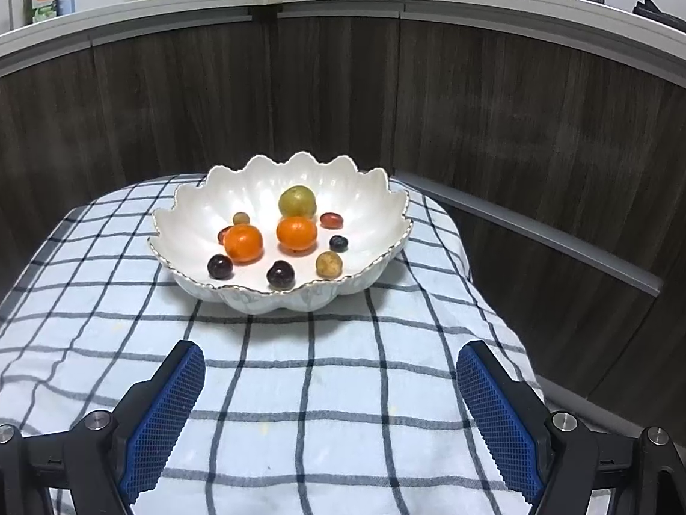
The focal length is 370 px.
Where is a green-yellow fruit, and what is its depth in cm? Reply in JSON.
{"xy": [297, 200], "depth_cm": 44.8}
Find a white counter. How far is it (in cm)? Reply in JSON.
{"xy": [386, 0], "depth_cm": 58.5}
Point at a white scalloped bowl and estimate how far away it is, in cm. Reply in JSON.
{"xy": [199, 216], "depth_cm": 44.5}
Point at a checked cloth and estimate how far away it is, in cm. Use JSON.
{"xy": [326, 397], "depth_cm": 27.1}
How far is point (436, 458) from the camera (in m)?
0.215
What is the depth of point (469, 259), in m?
0.711
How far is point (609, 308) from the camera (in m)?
0.526
